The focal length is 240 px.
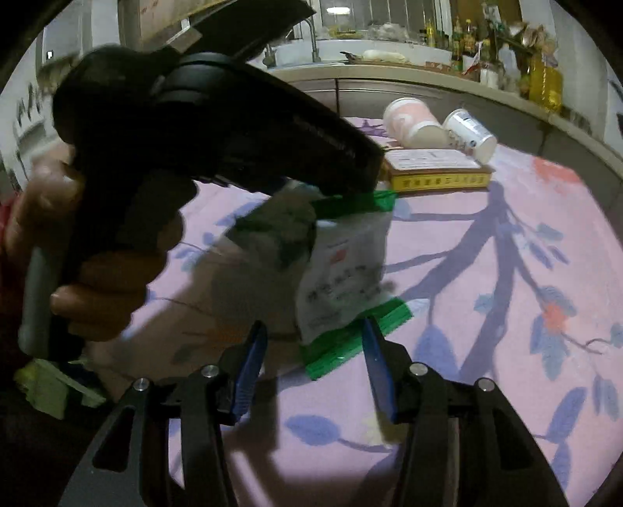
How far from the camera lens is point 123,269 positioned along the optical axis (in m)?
0.072

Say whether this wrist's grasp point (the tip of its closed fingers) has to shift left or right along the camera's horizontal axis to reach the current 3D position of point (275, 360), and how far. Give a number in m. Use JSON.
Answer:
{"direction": "left", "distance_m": 0.022}

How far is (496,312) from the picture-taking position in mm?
114

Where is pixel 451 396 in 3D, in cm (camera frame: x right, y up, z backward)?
(5.0, -4.7, -6.6)

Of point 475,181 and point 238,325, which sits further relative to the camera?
point 475,181

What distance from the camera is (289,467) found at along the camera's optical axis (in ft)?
0.272

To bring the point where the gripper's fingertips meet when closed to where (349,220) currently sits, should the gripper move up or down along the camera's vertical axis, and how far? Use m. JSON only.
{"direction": "up", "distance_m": 0.055}

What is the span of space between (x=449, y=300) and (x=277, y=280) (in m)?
0.110

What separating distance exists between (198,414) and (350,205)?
0.094 metres

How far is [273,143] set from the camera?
65 mm

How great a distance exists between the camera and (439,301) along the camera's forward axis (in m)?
0.127

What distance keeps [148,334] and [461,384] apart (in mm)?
192

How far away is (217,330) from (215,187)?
0.629 ft

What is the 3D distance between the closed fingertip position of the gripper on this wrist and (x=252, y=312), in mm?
42

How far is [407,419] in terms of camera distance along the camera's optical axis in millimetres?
65

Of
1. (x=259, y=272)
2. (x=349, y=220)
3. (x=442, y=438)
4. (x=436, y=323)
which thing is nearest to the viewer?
(x=442, y=438)

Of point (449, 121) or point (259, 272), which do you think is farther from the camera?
point (449, 121)

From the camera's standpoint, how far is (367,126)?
36.6 cm

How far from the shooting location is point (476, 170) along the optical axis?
7.14 inches

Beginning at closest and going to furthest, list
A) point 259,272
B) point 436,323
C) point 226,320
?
point 436,323 < point 226,320 < point 259,272

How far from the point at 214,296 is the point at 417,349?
133 millimetres

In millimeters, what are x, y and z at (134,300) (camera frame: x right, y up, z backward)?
(-81, -16, -86)

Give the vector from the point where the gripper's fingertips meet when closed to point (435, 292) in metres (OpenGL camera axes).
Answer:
(0.073, 0.021, -0.002)

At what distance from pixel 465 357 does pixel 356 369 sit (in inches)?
2.39

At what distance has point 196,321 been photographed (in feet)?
0.473

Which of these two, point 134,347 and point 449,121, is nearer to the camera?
point 134,347

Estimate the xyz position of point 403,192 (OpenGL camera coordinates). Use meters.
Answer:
(0.082, 0.067, -0.200)
